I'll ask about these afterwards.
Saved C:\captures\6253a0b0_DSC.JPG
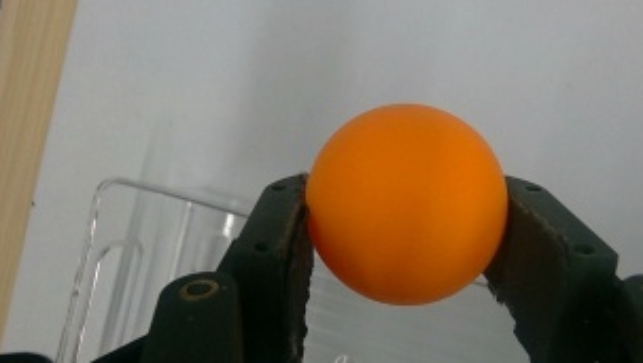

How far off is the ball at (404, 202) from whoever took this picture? 71 mm
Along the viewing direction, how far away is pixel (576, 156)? 236 mm
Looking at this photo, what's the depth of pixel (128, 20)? 331 mm
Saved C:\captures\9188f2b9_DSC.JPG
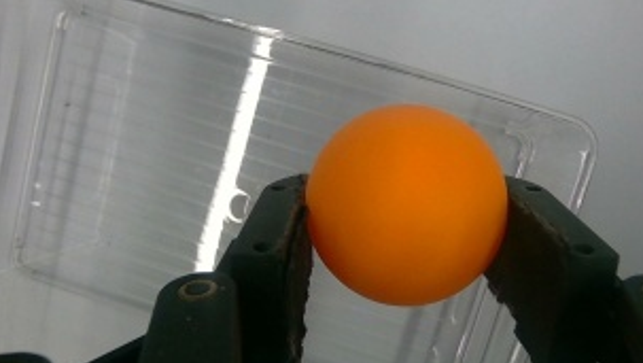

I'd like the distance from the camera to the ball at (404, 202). 71 mm
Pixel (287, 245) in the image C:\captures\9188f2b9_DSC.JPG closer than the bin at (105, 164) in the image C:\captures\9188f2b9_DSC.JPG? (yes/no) yes
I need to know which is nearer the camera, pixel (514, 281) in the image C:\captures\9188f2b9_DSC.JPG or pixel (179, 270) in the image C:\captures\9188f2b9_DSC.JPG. pixel (514, 281) in the image C:\captures\9188f2b9_DSC.JPG
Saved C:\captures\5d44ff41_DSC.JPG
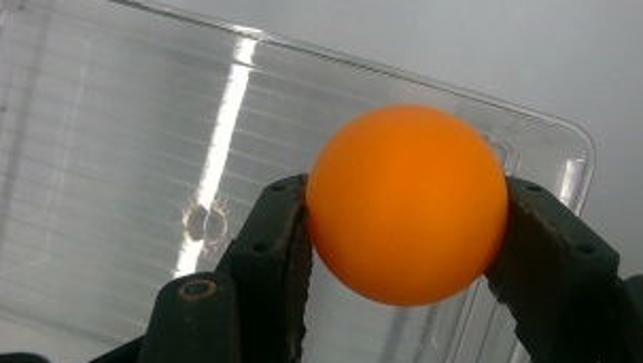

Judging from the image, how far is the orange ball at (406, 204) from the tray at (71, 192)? 214 mm
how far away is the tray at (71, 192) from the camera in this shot 236 mm
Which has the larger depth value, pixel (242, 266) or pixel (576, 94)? pixel (576, 94)
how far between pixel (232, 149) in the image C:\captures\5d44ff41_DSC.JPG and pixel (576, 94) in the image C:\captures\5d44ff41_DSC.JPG 158 mm
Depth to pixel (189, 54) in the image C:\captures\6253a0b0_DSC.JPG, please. 314 mm
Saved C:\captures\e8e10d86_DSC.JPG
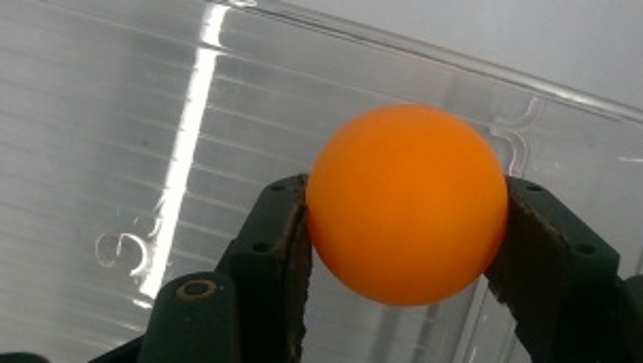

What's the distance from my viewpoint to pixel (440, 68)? 155 mm
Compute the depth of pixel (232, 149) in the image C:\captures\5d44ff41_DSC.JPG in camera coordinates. 221 mm
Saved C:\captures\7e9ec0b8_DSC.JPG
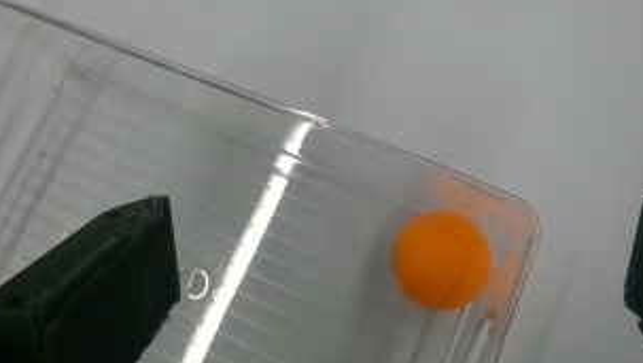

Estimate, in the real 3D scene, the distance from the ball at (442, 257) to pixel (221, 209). 118 mm
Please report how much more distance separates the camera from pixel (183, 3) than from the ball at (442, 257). 99 mm
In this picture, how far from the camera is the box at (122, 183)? 255 mm
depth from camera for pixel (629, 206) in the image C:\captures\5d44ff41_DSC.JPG 196 mm
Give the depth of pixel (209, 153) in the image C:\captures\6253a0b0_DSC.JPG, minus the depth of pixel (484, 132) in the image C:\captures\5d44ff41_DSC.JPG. 105 mm
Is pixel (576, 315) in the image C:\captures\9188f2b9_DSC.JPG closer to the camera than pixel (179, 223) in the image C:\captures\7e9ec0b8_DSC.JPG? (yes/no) yes
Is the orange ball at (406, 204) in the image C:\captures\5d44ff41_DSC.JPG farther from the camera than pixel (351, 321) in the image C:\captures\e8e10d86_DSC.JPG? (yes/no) no
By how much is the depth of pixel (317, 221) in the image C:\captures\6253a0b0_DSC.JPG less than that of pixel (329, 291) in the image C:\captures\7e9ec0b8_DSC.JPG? 139 mm
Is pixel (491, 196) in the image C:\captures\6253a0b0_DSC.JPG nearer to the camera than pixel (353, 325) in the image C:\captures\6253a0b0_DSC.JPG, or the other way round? pixel (491, 196) in the image C:\captures\6253a0b0_DSC.JPG
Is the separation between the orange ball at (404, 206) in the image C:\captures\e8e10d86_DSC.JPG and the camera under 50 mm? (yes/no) no
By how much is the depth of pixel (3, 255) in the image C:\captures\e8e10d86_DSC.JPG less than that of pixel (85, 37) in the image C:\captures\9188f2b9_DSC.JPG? 79 mm
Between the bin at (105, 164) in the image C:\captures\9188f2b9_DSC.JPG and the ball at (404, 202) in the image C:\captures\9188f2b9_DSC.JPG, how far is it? 234 mm
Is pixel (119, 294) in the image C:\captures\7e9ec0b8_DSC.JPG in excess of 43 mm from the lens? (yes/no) yes
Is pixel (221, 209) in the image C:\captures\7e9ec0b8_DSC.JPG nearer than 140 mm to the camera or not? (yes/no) no
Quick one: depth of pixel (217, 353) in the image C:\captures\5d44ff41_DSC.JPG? 56 mm
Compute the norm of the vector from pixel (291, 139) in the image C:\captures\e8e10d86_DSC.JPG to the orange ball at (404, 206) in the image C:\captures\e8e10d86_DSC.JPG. 96 mm
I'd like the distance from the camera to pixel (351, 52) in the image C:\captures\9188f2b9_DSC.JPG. 231 mm
